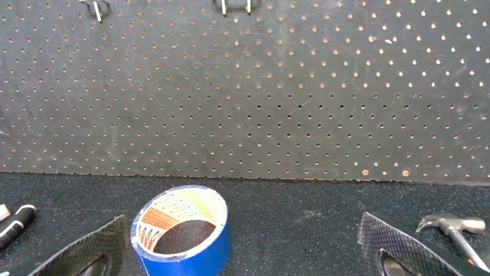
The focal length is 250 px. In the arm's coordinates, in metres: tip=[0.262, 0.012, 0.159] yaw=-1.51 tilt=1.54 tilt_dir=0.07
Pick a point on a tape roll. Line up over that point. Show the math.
Tape roll: at (182, 229)
Spot straight below the gripper: below the image
Gap right in the image ≈ -0.079 m
Gap up in the image ≈ 0.127 m
Image right, in the arm's axes = (cos(yaw), sin(yaw)) = (cos(-1.51), sin(-1.51)) = (0.061, -0.998)
Image up, in the arm's axes = (-sin(yaw), cos(yaw)) = (0.998, 0.061)
Move = gap right * image right + gap up * image up = -0.079 * (0.061, -0.998) + 0.127 * (0.998, 0.061) = (0.122, 0.087) m
Goal = tip + move = (0.262, 0.012) + (0.122, 0.087) = (0.384, 0.099) m
Distance to move = sqrt(0.122^2 + 0.087^2) = 0.150 m
Lined up before moving (within 0.02 m)? 0.150 >= 0.02, so no
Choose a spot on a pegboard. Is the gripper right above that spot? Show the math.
Pegboard: at (245, 91)
Spot straight below the gripper: below the image
Gap right in the image ≈ -0.005 m
Gap up in the image ≈ 0.235 m
Image right, in the arm's axes = (cos(yaw), sin(yaw)) = (cos(-1.51), sin(-1.51)) = (0.061, -0.998)
Image up, in the arm's axes = (-sin(yaw), cos(yaw)) = (0.998, 0.061)
Move = gap right * image right + gap up * image up = -0.005 * (0.061, -0.998) + 0.235 * (0.998, 0.061) = (0.234, 0.019) m
Goal = tip + move = (0.262, 0.012) + (0.234, 0.019) = (0.496, 0.031) m
Distance to move = sqrt(0.234^2 + 0.019^2) = 0.235 m
Lined up (within 0.02 m)? 0.235 >= 0.02, so no
